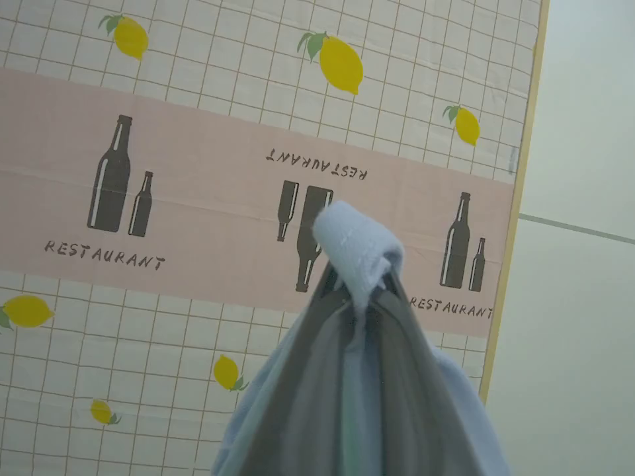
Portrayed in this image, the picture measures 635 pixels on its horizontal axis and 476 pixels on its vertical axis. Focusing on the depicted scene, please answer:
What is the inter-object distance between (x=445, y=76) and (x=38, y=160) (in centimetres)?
70.0

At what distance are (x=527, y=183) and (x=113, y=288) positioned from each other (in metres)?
0.950

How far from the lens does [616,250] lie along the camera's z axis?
0.843 metres

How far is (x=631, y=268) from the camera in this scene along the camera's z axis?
2.784 ft

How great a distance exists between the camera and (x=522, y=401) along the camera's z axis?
81.4 centimetres

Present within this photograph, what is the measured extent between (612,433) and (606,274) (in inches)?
18.70

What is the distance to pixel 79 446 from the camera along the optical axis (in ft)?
1.749

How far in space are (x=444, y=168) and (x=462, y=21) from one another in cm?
29.0

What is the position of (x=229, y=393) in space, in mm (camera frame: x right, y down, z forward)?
(-146, 257, 555)

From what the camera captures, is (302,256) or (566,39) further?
(566,39)

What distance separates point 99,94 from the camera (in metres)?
0.516

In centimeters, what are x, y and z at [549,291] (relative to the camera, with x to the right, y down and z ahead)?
(62.6, 14.5, 81.8)

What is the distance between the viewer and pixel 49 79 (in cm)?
50.7

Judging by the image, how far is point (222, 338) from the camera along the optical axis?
1.811 feet

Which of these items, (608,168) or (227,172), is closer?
(227,172)

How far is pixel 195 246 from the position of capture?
0.542 meters
